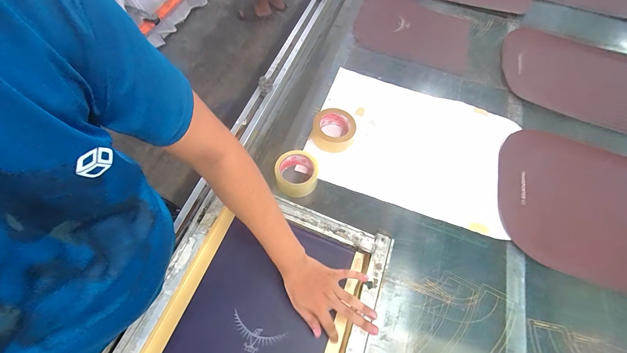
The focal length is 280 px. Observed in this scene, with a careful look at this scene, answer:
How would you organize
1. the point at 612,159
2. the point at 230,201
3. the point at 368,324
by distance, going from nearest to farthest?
the point at 230,201
the point at 368,324
the point at 612,159

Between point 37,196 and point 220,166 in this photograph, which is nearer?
point 37,196

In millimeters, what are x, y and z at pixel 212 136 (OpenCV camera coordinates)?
(-131, -52, 359)

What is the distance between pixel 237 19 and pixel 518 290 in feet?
7.104

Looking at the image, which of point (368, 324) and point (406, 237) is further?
point (406, 237)

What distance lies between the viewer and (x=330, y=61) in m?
0.849

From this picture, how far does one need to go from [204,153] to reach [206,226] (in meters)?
0.233

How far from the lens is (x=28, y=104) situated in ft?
0.590

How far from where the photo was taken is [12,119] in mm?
176

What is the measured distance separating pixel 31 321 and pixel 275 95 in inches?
25.44

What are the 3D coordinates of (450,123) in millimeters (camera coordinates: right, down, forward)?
(401, -156, 810)

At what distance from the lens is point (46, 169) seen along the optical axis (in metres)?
0.206

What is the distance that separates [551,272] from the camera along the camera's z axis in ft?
1.914

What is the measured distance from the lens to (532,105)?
79.7cm

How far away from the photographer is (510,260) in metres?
0.590

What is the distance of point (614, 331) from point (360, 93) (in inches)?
29.49

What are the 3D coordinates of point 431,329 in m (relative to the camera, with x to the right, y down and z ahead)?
(0.227, 0.295, 0.533)

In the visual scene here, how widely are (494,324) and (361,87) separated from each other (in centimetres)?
64.6

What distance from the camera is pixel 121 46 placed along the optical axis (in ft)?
0.762

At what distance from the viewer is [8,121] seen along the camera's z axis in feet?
0.575

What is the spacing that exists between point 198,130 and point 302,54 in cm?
59.8

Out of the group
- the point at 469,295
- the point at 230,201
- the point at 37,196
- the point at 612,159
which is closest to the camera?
the point at 37,196

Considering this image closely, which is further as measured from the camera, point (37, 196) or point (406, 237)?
point (406, 237)
